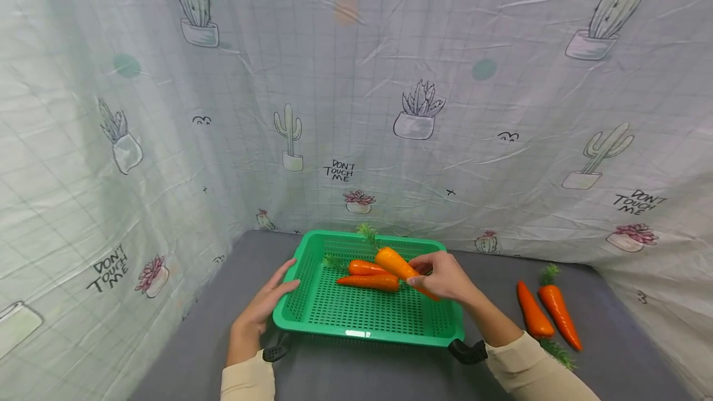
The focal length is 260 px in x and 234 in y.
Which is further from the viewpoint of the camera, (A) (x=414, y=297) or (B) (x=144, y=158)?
(A) (x=414, y=297)

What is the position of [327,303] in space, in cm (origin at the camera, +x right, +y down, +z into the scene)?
(-7.3, 25.7, 60.5)

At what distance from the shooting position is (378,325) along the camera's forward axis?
56.8cm

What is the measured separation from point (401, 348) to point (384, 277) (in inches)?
6.27

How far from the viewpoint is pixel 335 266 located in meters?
0.668

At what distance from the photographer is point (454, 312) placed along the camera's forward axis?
49.5cm

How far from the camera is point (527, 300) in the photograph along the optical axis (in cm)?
60.5

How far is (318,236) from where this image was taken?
2.133ft

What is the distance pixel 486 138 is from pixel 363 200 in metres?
0.314

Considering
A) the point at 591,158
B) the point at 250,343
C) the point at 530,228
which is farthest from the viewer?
the point at 530,228

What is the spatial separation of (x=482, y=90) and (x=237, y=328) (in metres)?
0.622

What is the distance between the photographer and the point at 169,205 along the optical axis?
0.522m

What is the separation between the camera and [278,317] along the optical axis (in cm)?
46.8

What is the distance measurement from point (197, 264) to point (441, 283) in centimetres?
55.5

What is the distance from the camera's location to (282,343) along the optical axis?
45.4 centimetres

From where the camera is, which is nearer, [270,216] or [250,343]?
[250,343]

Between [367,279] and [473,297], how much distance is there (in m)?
0.268

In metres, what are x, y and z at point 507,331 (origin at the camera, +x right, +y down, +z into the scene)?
(0.211, 0.203, 0.373)

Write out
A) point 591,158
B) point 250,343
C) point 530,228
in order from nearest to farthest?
point 250,343 < point 591,158 < point 530,228

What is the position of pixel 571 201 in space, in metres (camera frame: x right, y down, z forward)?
(0.479, -0.002, 0.589)

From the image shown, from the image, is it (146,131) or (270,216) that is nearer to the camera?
(146,131)

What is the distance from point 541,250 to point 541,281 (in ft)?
0.293

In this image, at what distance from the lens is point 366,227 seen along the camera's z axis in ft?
1.760
